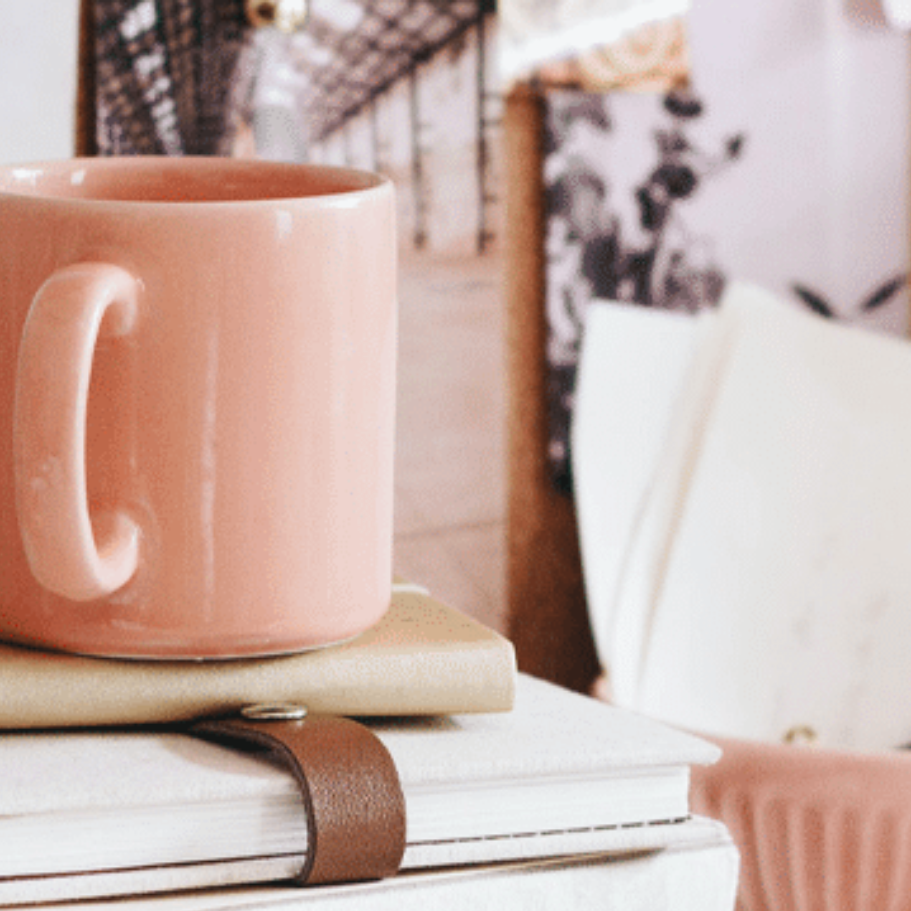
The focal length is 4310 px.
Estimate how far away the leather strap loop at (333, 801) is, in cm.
92.8
